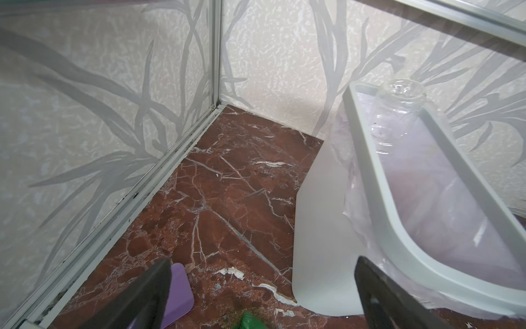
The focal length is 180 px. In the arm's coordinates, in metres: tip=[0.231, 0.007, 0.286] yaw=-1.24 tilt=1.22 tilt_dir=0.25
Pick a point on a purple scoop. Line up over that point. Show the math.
Purple scoop: pixel (179, 303)
Spot straight below the gripper: (221, 321)
Offset right in the picture ≈ -0.068 m
Offset up in the picture ≈ 0.019 m
Picture right, in the arm's axes = (cos(yaw), sin(yaw)) = (cos(-1.24), sin(-1.24)) = (0.325, -0.946)
Picture up, in the arm's axes = (-sin(yaw), cos(yaw)) = (0.946, 0.325)
Move = offset right * picture right + offset up * picture up = -0.068 * (0.325, -0.946) + 0.019 * (0.946, 0.325) = (-0.004, 0.071) m
Goal = tip + move = (0.231, 0.007) + (-0.004, 0.071) = (0.227, 0.078) m
Distance to move = sqrt((-0.004)^2 + 0.071^2) = 0.071 m
Already lined up (within 0.02 m)? 0.071 >= 0.02, so no
